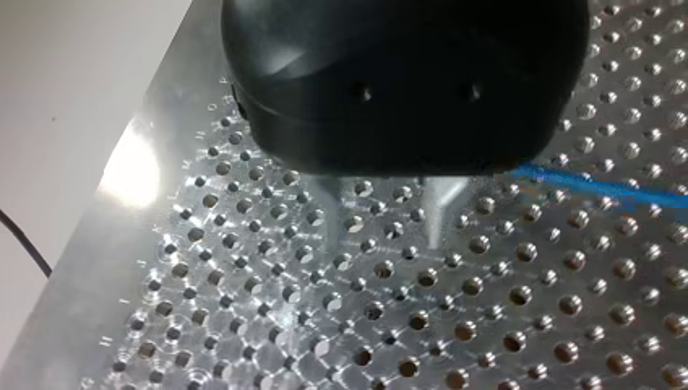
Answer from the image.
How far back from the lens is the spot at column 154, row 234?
Roughly 26.3 cm.

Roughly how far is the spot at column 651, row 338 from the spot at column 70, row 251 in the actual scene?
Estimated: 28.4 cm.

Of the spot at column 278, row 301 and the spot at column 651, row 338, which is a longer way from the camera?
The more distant is the spot at column 278, row 301.

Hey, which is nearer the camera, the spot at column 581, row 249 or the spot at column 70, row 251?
Should be the spot at column 581, row 249.

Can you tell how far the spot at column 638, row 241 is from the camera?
Looks like 21.7 cm.

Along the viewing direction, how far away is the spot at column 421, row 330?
That's 21.6 cm.

